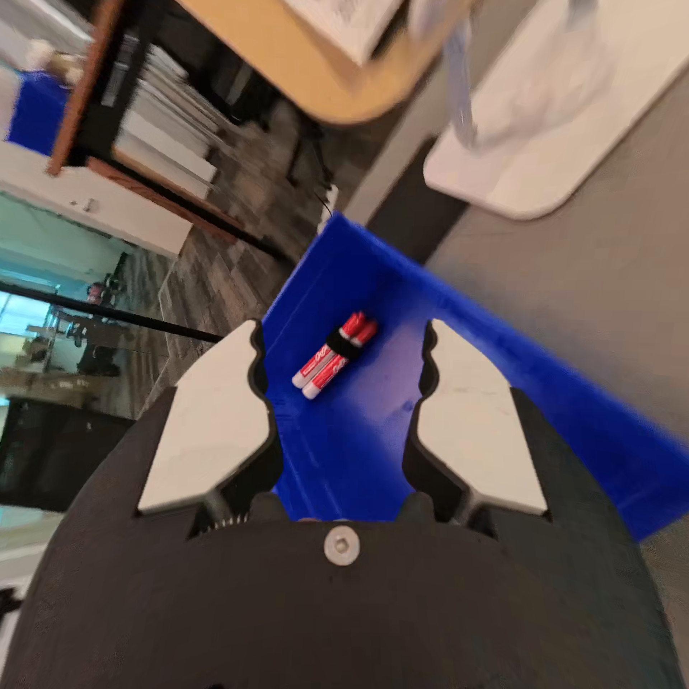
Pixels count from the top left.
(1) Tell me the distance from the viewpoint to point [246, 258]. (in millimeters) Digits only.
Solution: 2276
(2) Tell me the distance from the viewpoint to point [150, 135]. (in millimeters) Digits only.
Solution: 2816
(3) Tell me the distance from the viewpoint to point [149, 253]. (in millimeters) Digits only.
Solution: 4510
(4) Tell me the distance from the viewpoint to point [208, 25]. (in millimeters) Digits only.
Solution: 175
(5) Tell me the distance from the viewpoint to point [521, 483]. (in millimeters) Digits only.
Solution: 62
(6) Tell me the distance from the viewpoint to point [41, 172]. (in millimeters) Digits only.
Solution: 2589
